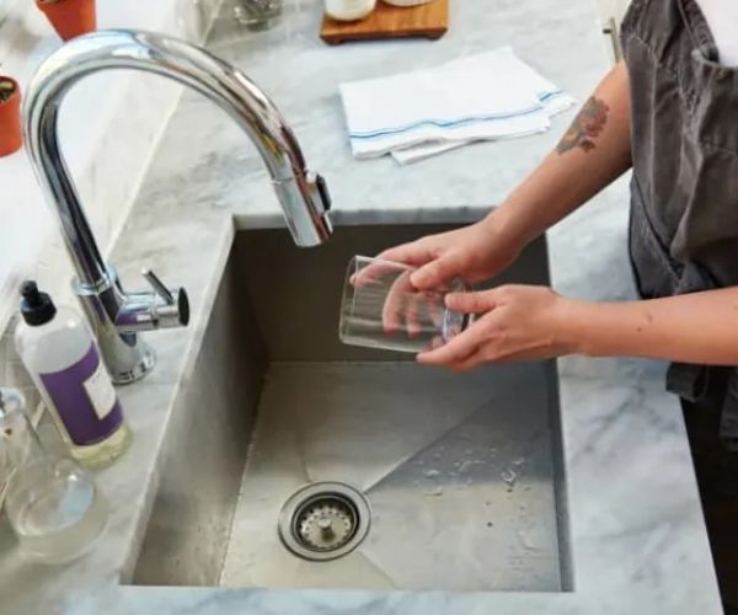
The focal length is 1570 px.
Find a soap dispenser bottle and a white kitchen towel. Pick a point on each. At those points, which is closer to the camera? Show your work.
Soap dispenser bottle: at (71, 378), depth: about 153.4 cm
White kitchen towel: at (449, 103), depth: about 199.2 cm
Compare the depths: 153.4 < 199.2
Closer: soap dispenser bottle
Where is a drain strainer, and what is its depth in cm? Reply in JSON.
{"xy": [324, 520], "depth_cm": 183.7}
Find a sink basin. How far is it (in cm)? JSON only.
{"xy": [353, 445], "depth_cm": 191.8}
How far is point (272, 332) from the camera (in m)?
2.015
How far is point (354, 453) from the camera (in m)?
1.909
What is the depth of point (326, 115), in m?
2.044
